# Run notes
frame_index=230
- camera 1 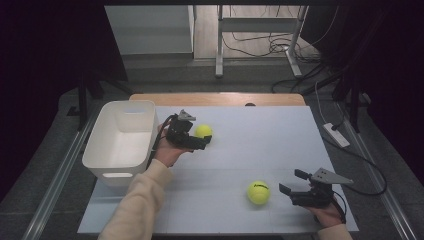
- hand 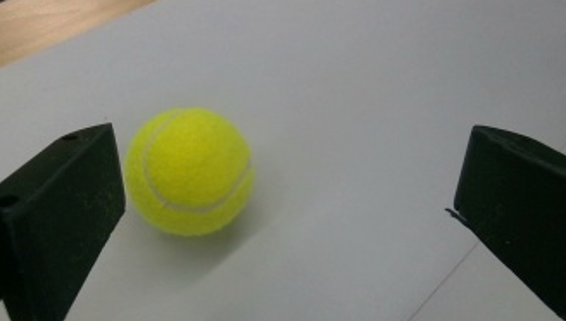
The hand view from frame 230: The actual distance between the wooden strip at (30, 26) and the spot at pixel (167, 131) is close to 238 mm.
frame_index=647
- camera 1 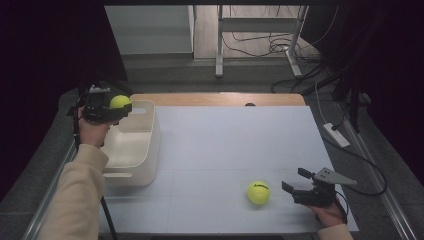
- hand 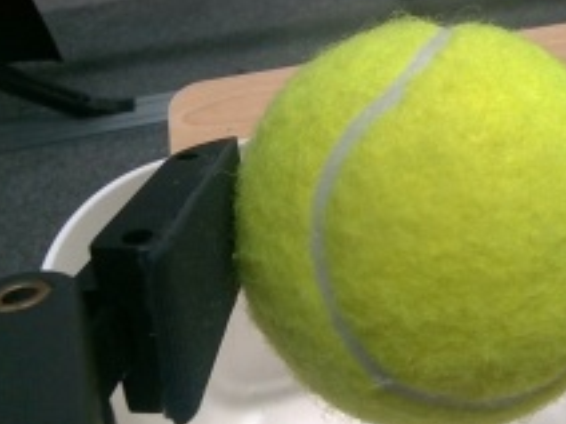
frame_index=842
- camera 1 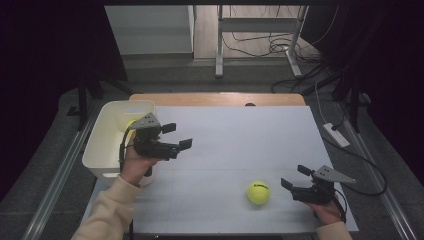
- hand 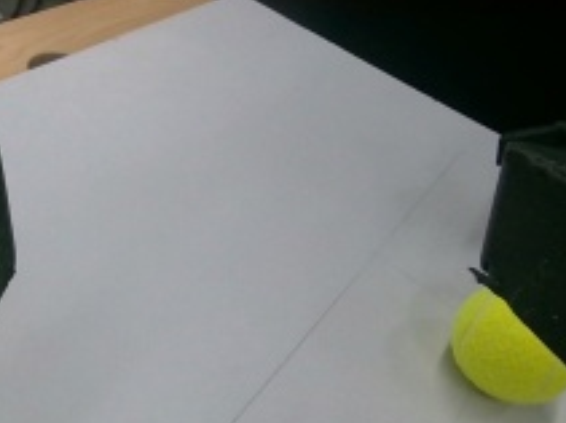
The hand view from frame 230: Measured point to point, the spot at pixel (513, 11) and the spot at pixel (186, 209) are 367 mm apart.
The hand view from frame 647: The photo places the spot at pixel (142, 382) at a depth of 87 mm.
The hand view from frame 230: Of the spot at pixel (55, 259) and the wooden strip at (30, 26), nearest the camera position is the spot at pixel (55, 259).
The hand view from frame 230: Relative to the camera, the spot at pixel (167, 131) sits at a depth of 171 mm.
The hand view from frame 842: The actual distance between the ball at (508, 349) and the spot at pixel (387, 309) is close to 81 mm.
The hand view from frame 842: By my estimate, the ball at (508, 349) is 317 mm from the camera.
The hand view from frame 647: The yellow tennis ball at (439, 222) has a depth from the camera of 81 mm.
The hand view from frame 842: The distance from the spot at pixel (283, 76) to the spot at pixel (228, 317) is 297 mm.
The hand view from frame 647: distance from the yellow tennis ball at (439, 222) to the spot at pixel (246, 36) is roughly 1466 mm
